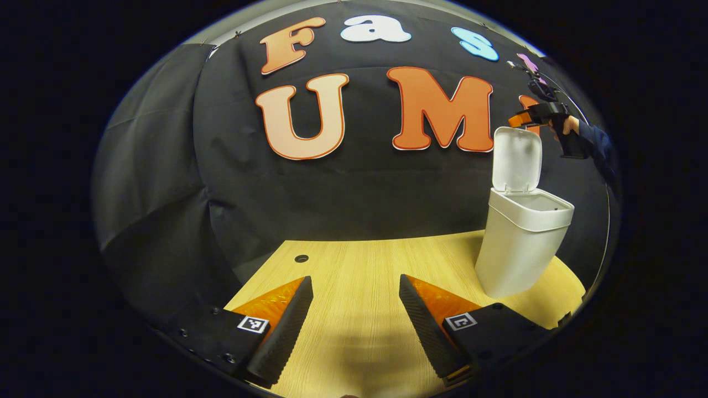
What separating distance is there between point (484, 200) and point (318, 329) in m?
0.730

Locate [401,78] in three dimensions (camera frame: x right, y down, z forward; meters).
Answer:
(0.136, -0.406, 0.375)

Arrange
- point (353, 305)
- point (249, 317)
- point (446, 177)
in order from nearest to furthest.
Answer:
point (249, 317)
point (353, 305)
point (446, 177)

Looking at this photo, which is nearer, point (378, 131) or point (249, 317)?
point (249, 317)

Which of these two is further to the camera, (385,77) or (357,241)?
(357,241)

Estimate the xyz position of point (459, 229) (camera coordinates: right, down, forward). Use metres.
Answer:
(0.431, 0.123, 0.626)

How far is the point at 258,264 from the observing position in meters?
0.618

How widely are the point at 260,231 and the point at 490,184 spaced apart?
3.004 ft

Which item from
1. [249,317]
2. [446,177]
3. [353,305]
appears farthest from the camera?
[446,177]

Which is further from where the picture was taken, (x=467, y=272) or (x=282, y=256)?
(x=282, y=256)

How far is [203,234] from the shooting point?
16.55 inches

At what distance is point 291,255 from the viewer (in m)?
0.614

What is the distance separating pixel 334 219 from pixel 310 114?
15.78 inches

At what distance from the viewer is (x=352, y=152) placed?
0.494m

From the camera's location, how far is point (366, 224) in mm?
621

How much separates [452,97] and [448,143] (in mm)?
178

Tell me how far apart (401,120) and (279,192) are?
0.467 meters

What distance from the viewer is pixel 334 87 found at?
0.398m

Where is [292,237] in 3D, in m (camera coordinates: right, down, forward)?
(-0.242, 0.156, 0.658)

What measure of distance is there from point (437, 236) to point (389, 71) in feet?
2.250

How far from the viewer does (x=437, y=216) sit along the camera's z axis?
59.9 cm

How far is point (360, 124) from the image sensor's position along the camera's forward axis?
0.453 metres

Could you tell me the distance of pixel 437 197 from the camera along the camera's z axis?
0.560 m
